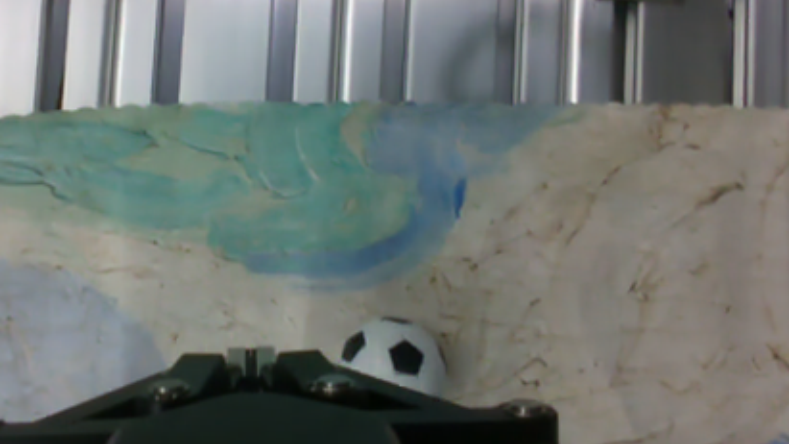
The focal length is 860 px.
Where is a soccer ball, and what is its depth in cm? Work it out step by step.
Position in the image: (390, 350)
Edge pixels: (351, 336), (446, 367)
Apparent size = √((446 − 351)² + (367 − 336)²) = 100 px
Actual size ≈ 3.0 cm
Depth = focal length × actual size ÷ apparent size = 860 × 3.0 ÷ 100 = 25.8 cm
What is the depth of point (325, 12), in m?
0.301
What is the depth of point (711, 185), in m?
0.297
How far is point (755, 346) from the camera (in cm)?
29.3
